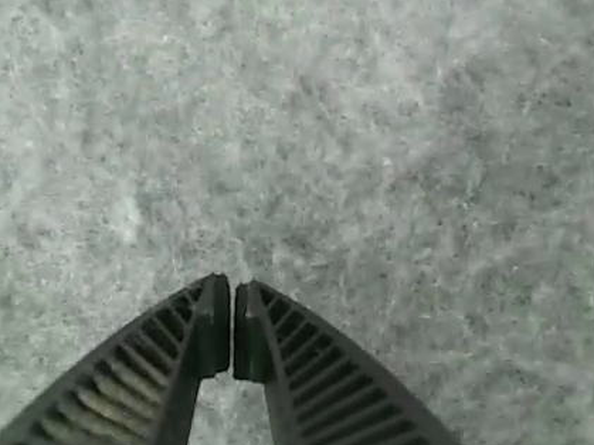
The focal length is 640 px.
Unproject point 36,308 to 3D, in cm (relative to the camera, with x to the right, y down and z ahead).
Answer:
(-5.6, 1.8, 13.9)

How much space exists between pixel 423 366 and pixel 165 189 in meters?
0.068

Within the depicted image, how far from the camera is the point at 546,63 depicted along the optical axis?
14.5 centimetres

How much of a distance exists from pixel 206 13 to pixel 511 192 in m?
0.080

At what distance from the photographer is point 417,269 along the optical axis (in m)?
0.140

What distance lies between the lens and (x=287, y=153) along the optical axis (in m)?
0.142

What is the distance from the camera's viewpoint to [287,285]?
140 mm

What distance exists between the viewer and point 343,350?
10.8 cm

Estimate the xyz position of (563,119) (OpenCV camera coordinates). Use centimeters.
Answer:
(6.0, -2.3, 14.4)

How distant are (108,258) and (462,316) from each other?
7.8 cm

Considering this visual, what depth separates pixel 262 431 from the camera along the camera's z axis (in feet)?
0.447

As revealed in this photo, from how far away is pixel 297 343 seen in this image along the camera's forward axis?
11.4 centimetres

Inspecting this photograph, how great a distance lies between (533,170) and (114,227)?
9.4cm

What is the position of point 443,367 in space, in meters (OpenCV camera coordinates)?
(0.031, 0.031, 0.138)

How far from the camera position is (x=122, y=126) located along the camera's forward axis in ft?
0.469

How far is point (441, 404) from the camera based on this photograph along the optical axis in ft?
0.450

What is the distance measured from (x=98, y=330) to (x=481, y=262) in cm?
8.4
